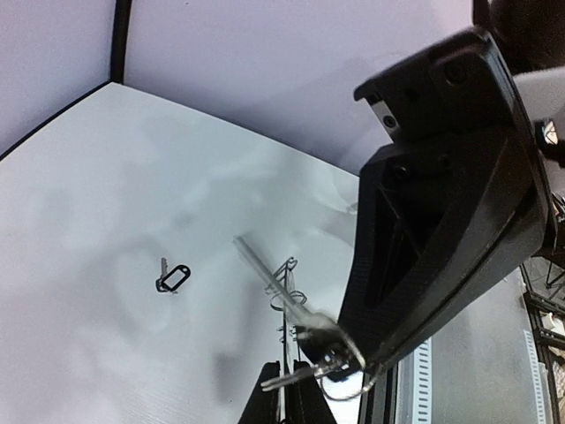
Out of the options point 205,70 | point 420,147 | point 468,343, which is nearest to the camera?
point 420,147

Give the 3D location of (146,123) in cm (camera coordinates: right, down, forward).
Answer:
(-27.3, -18.8, 57.6)

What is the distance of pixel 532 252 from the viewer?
0.073m

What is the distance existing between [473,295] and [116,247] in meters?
0.416

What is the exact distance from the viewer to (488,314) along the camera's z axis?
0.512 metres

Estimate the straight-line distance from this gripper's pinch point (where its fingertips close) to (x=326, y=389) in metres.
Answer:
0.303

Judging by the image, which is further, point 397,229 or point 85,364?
point 85,364

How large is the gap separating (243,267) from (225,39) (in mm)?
493

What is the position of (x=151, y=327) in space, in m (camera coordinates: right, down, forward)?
(-0.150, 0.137, 0.326)

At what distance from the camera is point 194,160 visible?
1.790ft

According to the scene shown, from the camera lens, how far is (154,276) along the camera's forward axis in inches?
14.65

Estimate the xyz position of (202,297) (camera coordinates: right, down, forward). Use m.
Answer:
(-0.096, 0.109, 0.376)

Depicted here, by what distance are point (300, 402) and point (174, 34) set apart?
74.7cm

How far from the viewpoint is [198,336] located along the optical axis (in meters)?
0.339

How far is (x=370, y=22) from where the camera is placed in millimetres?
502

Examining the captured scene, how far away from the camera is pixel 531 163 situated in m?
0.067

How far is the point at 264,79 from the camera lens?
63.8 cm

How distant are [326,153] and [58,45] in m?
0.665

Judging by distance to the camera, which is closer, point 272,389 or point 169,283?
point 272,389

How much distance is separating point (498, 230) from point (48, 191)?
54.0 centimetres

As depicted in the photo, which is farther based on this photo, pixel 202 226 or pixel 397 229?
pixel 202 226

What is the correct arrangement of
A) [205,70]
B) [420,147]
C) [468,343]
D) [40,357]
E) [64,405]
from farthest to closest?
[205,70] → [468,343] → [40,357] → [64,405] → [420,147]

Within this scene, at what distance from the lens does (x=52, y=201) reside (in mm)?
384

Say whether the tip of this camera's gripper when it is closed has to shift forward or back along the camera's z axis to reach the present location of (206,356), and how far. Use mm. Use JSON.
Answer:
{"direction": "forward", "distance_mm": 233}

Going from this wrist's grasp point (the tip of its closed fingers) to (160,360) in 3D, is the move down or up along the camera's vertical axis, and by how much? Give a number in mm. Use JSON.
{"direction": "down", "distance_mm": 116}

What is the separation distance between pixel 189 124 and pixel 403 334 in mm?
631

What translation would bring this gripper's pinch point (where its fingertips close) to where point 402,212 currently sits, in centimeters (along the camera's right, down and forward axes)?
(4.4, -5.4, 1.4)
